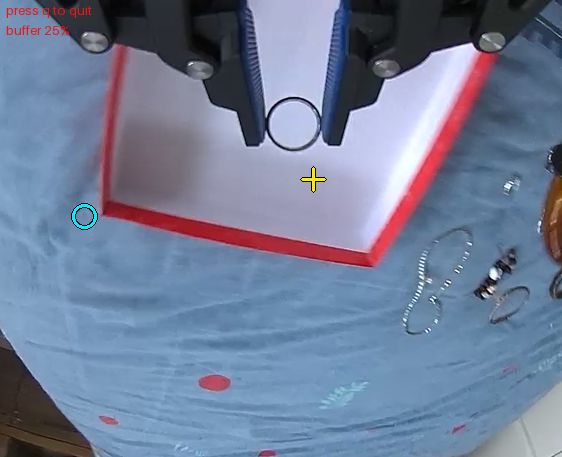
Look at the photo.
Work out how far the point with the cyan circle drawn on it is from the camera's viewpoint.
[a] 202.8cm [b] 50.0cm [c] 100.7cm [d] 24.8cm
d

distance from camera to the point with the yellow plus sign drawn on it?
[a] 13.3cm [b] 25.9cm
b

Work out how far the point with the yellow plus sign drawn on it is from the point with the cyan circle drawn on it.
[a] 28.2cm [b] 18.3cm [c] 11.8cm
b

